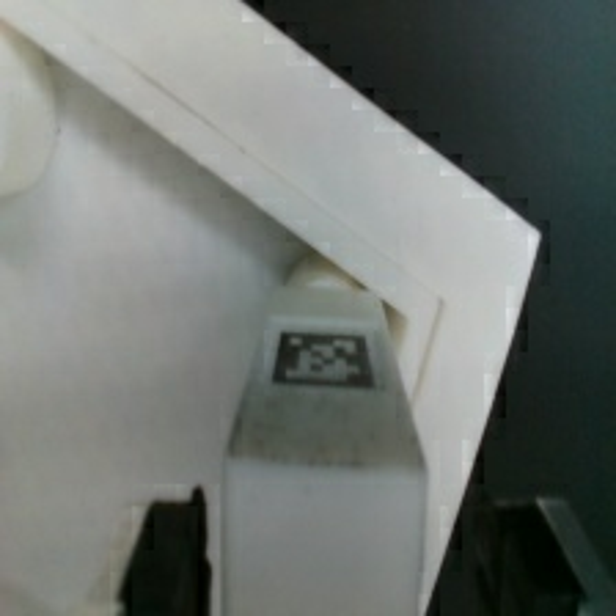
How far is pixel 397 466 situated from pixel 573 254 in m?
0.12

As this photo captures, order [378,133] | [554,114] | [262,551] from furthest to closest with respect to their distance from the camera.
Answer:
[554,114] > [378,133] > [262,551]

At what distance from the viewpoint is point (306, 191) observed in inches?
4.78

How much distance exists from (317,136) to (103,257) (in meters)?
0.08

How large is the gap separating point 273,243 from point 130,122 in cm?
5.3

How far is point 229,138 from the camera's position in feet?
0.40

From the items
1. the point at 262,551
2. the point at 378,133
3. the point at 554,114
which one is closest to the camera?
the point at 262,551

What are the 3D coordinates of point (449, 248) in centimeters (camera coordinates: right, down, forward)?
(3.8, -0.9, 12.2)

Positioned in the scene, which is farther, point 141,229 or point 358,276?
point 141,229

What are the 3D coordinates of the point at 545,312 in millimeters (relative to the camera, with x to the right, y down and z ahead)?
(81, 2, 152)

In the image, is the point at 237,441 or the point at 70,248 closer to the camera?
the point at 237,441

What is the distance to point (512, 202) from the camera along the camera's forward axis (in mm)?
147

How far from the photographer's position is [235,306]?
0.15 metres

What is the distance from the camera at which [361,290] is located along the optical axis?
0.417 feet

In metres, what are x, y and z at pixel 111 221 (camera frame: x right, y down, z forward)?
(-0.070, -0.016, 0.152)

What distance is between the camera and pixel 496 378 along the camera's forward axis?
0.13m

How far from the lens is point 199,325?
6.12 inches

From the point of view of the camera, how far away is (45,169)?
0.489 feet

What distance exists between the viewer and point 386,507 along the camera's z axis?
0.06 meters

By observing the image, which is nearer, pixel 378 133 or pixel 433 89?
pixel 378 133

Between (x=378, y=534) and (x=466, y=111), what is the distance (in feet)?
0.34
